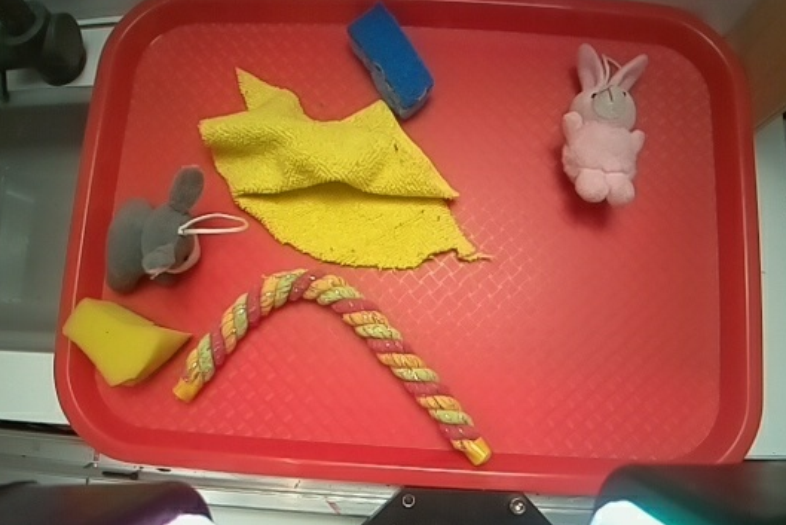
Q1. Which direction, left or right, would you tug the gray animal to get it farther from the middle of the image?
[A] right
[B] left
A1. B

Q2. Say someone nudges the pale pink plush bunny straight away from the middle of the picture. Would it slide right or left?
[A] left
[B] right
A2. B

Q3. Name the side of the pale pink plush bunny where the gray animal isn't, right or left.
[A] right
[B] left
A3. A

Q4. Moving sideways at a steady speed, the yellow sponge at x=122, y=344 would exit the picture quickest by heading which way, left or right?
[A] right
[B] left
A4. B

